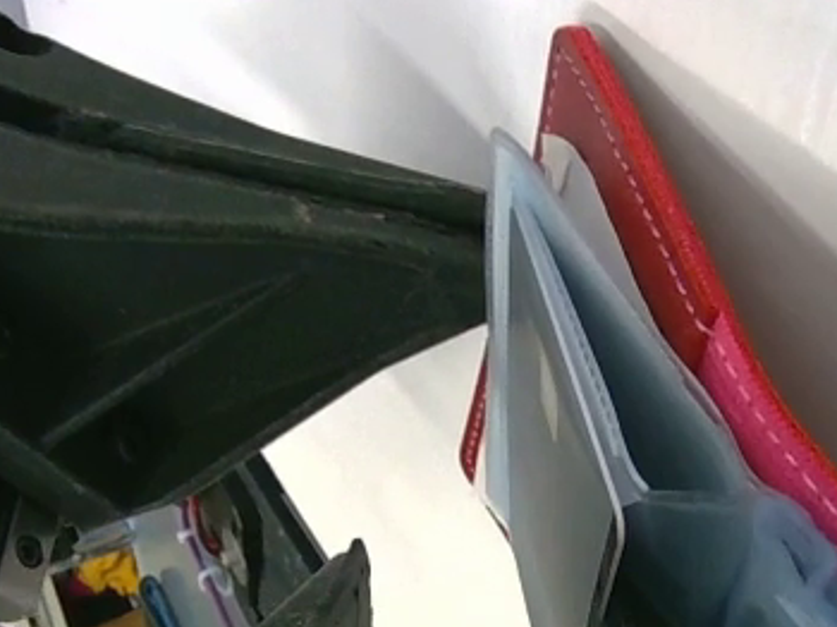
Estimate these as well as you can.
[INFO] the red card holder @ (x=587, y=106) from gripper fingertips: 2.8 inches
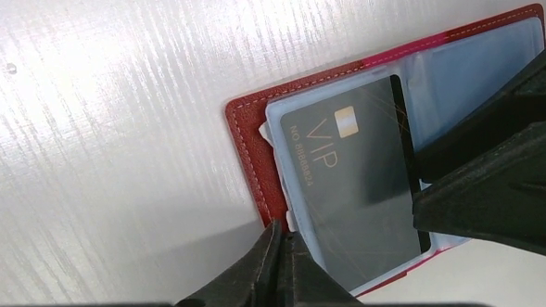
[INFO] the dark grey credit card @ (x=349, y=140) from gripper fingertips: 1.9 inches
